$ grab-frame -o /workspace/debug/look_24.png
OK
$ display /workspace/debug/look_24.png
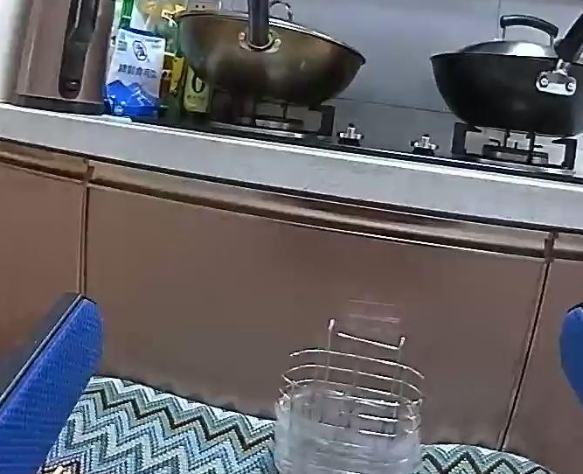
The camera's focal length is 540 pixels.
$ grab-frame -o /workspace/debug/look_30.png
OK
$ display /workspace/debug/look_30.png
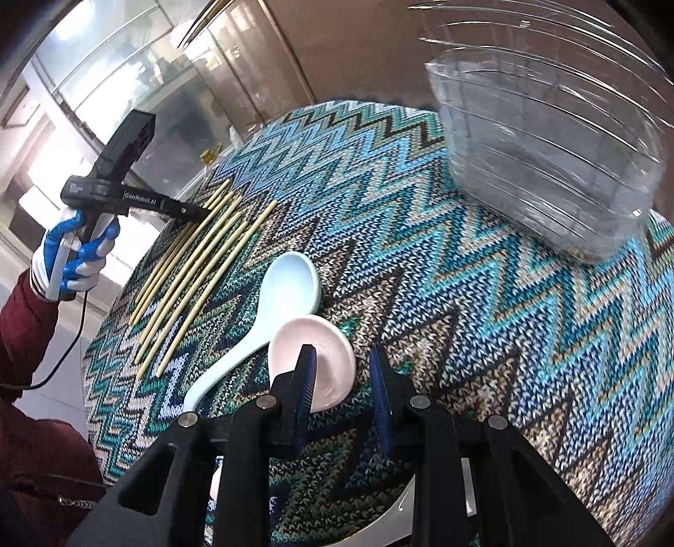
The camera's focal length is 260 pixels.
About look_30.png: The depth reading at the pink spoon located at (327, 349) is 0.128 m.
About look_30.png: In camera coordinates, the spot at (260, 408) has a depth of 0.071 m.
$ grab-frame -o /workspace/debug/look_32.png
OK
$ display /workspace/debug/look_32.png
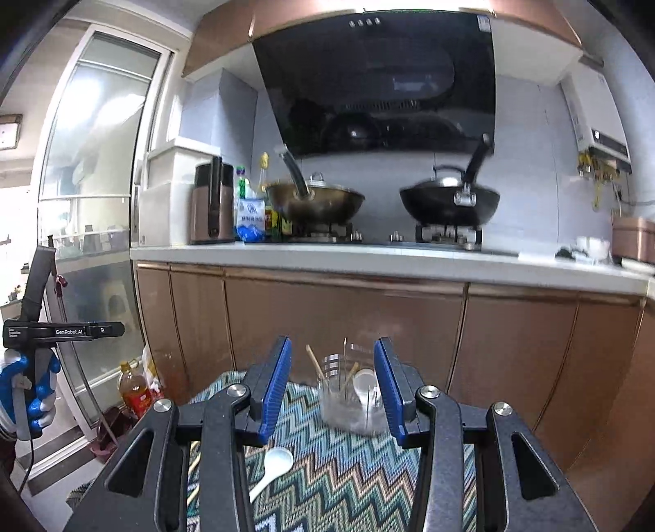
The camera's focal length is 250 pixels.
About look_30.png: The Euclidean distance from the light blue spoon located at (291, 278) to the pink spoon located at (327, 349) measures 0.050 m.
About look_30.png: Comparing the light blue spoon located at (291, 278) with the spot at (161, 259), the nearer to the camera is the light blue spoon located at (291, 278).
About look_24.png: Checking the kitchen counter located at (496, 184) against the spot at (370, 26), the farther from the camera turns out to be the spot at (370, 26).
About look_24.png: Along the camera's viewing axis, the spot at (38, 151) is 0.683 m out.
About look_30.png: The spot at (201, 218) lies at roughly 0.256 m from the camera.
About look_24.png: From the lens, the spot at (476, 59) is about 0.726 m away.
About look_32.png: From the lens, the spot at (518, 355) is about 0.424 m away.
